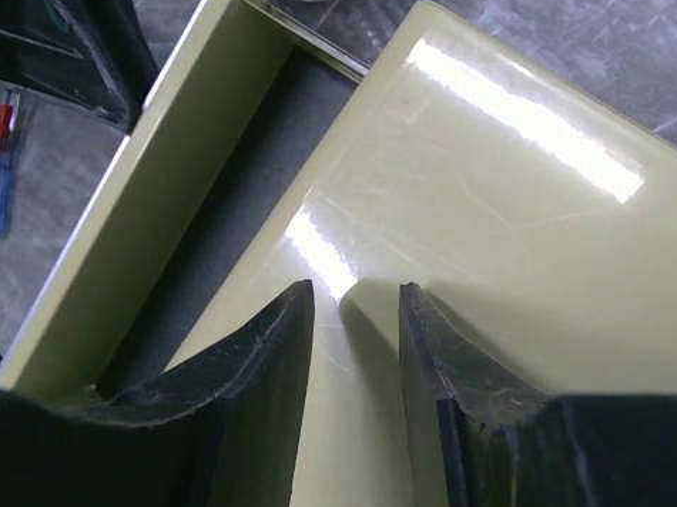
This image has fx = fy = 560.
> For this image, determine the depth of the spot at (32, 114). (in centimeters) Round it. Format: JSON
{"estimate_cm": 46}
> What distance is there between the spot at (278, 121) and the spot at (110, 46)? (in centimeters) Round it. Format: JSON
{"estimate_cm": 8}
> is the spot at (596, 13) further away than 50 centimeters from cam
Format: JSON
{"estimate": false}
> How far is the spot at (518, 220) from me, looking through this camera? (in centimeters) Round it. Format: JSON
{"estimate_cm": 14}
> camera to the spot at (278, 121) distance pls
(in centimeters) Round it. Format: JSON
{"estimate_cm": 28}
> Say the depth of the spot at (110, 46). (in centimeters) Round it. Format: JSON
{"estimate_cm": 24}
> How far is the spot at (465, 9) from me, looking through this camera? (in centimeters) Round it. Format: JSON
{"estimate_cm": 33}
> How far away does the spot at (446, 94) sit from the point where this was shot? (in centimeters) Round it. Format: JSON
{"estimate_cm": 15}
